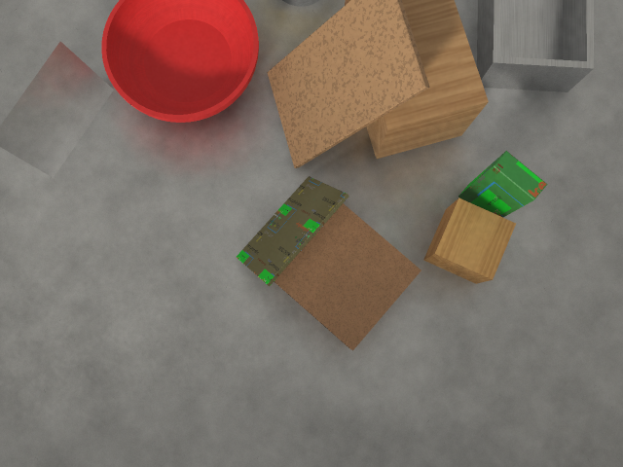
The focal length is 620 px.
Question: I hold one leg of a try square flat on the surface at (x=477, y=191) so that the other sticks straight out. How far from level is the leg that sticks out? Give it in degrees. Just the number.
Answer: 0

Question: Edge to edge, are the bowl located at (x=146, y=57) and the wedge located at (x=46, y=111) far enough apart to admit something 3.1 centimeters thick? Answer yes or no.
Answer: No

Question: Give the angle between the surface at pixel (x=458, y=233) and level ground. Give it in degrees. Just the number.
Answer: 0

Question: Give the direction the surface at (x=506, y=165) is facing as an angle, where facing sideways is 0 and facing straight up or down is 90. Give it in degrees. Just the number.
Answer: 90

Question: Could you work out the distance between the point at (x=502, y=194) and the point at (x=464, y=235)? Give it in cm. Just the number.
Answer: 5.3

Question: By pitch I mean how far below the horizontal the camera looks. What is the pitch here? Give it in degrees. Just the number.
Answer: 82

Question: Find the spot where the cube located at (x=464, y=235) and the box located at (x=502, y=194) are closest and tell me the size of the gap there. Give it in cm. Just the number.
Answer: 0.5

